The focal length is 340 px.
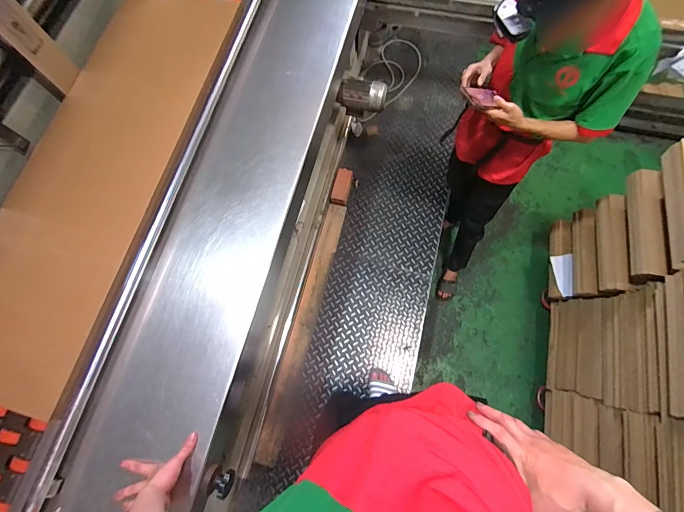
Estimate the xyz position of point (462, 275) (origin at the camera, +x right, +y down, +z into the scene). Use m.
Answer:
(0.729, 0.119, 2.087)

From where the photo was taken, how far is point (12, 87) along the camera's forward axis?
1.005m

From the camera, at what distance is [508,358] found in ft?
6.571

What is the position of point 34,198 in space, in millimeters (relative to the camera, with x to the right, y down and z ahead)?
(-889, -166, 996)

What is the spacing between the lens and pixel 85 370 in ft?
2.561

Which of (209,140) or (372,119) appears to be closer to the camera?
(209,140)

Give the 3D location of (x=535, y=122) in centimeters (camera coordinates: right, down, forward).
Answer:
(57.2, -39.5, 101.7)

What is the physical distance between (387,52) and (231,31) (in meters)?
1.281

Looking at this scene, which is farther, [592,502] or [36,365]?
[36,365]

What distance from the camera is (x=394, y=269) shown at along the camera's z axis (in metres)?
1.671

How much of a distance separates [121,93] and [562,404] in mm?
2107

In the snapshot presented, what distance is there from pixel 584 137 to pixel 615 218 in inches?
23.24

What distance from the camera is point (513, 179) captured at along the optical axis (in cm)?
130.8

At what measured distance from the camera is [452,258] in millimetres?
1883

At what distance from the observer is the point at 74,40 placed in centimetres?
111.1

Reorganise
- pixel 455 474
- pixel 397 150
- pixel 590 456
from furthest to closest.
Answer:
pixel 397 150, pixel 590 456, pixel 455 474

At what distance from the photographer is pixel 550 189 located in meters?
2.190

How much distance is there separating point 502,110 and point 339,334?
107.8cm

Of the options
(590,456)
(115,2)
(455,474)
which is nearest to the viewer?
(455,474)

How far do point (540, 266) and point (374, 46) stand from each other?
1.676 metres

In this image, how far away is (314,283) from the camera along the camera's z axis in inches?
63.28

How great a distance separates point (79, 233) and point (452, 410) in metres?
1.173

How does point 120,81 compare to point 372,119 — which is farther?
point 372,119
